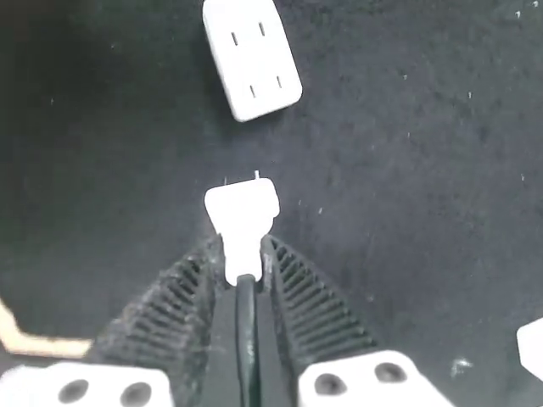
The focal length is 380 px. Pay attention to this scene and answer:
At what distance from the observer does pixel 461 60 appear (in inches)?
7.64

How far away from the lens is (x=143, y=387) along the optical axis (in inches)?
2.86

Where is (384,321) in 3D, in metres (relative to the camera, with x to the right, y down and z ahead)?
(0.066, 0.070, 0.218)

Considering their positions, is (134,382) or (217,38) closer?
(134,382)

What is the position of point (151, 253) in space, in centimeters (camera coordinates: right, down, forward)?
(-5.7, 2.7, 18.9)

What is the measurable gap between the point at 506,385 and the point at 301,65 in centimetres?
23.2

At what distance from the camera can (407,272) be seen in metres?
0.214

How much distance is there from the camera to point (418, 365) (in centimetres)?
22.7

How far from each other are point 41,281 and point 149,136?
86 millimetres

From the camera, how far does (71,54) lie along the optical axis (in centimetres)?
16.7

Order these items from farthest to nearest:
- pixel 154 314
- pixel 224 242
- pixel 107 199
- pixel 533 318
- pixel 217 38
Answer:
pixel 533 318
pixel 107 199
pixel 217 38
pixel 224 242
pixel 154 314

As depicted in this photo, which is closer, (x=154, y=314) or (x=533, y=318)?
(x=154, y=314)

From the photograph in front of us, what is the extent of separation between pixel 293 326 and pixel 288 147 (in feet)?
0.372

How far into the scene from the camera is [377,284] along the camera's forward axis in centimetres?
21.2

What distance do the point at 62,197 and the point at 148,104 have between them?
5.8 centimetres

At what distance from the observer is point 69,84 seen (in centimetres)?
16.9

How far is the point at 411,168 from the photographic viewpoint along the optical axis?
20.2 cm

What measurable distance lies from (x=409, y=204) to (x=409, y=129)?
4.0cm

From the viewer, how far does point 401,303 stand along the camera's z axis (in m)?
0.217

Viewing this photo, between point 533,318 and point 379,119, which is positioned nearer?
point 379,119

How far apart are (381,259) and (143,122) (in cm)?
14.1

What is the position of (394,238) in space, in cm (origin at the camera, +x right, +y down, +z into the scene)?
(6.9, 2.2, 20.8)

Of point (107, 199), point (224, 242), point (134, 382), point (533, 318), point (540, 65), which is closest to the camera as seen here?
point (134, 382)
